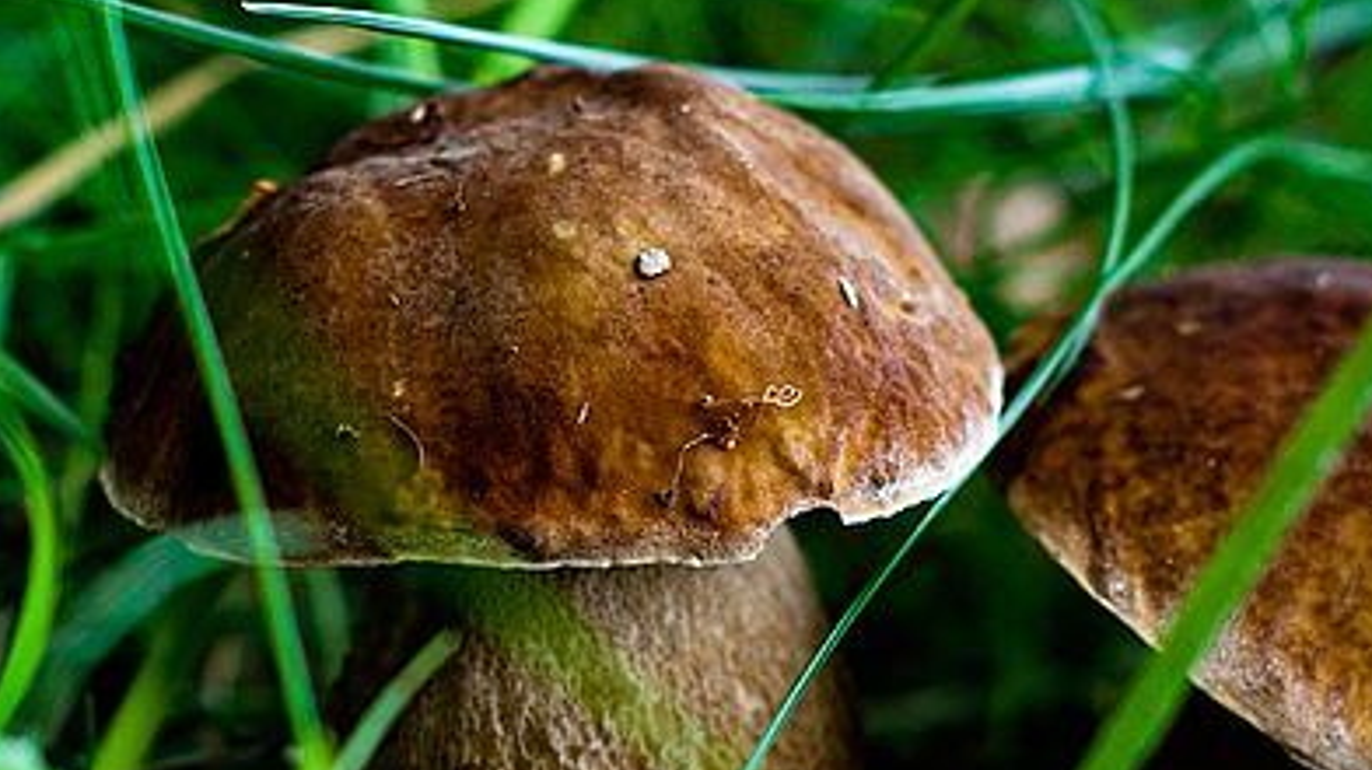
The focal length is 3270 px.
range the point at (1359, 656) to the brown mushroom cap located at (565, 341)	8 centimetres
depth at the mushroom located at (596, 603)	32 centimetres
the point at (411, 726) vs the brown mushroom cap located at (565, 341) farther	the point at (411, 726)
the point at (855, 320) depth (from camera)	30 centimetres
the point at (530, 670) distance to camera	33 centimetres
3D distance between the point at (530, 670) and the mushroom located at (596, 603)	1 centimetre
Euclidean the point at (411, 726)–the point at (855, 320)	7 centimetres
